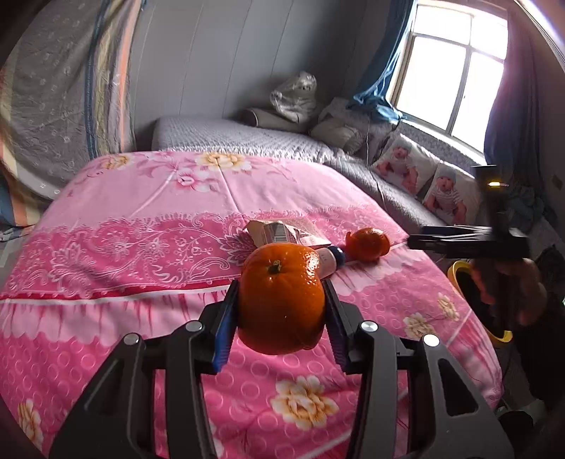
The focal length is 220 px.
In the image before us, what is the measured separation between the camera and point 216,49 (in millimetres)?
1266

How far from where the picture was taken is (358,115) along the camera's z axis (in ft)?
5.421

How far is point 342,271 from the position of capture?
27.4 centimetres

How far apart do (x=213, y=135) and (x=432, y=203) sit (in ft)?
4.462

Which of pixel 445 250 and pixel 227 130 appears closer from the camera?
pixel 445 250

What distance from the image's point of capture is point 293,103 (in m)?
1.715

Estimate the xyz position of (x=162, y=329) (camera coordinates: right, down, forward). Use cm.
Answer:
(-10.4, 8.7, 15.2)

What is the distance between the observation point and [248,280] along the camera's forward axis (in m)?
0.101

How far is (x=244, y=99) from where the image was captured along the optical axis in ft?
5.608

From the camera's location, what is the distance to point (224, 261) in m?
0.243

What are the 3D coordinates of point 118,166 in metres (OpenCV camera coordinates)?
(-0.357, -0.137, 0.355)

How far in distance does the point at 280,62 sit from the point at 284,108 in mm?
533

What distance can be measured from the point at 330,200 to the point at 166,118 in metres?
1.575

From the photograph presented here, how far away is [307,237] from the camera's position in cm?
27.6

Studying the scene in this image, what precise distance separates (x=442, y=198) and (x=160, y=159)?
54.48 inches

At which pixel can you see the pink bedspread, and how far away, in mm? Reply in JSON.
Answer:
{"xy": [141, 247], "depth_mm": 218}

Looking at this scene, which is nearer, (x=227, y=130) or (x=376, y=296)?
(x=376, y=296)

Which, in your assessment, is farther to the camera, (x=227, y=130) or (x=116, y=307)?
(x=227, y=130)
